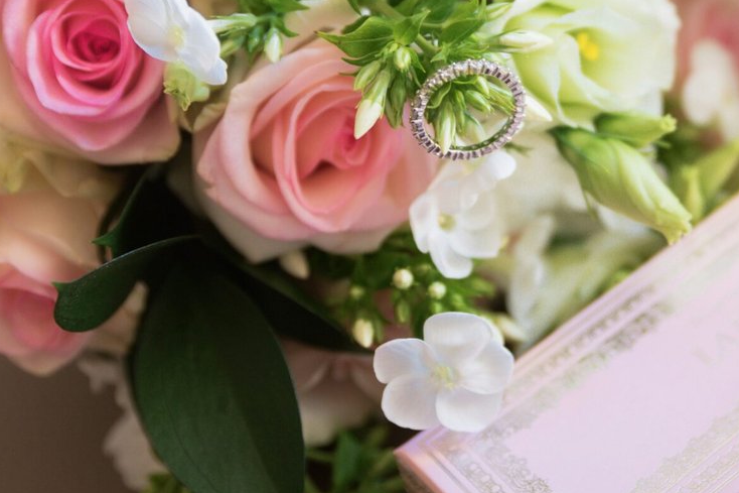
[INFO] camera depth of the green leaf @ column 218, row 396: 41.8 cm
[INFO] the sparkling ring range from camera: 39.2 cm
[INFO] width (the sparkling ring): 2.2 cm
